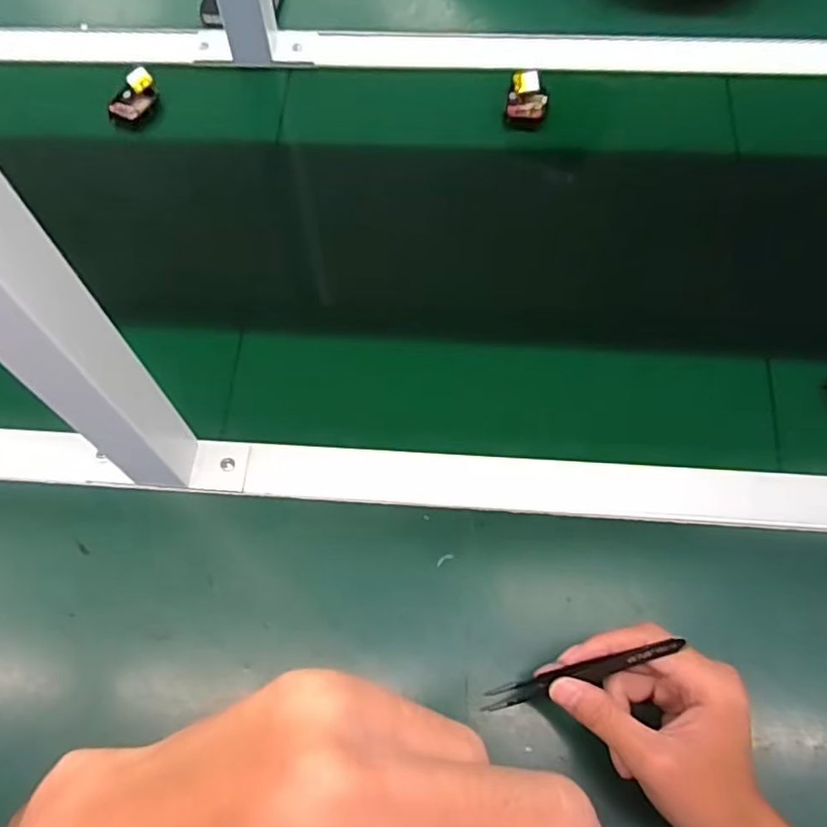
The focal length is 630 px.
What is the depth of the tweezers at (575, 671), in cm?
36.3
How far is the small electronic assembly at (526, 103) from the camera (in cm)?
57.3
